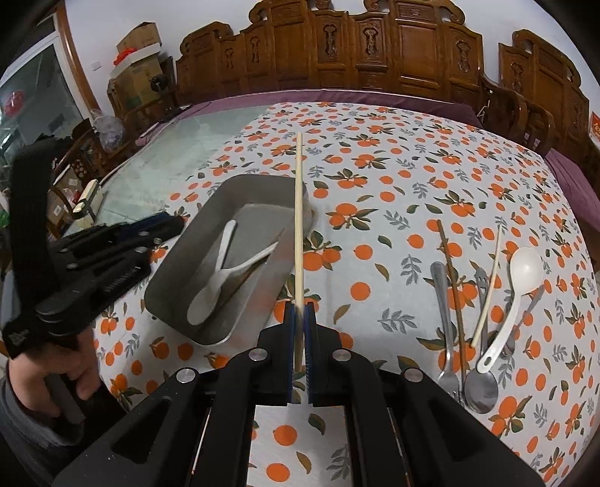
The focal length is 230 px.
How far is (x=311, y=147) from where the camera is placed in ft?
1.338

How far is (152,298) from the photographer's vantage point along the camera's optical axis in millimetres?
207

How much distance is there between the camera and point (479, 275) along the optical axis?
205 millimetres

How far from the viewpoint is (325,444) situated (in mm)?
145

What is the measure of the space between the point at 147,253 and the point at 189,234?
0.484 ft

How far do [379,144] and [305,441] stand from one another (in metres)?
0.461

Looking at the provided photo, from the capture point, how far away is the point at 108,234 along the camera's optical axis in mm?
149

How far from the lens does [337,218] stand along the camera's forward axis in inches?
11.38

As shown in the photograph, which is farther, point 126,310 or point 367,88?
point 367,88

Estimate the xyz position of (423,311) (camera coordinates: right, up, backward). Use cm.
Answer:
(12.4, -5.8, -20.0)

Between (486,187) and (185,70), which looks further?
(185,70)

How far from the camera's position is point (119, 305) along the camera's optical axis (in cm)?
26.5

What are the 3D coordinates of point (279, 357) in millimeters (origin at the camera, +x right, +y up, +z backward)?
(-7, -39, -80)

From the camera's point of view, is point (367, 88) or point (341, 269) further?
point (367, 88)

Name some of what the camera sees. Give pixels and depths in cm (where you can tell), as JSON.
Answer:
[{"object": "pale chopstick", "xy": [298, 225]}, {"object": "counter", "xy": [375, 124], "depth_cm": 44.2}, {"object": "grey tray", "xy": [176, 277], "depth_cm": 24.5}]

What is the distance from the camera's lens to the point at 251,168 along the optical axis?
39.4 centimetres

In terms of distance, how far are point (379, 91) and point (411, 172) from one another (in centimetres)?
94.1

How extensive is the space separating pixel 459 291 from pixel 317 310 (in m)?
0.156
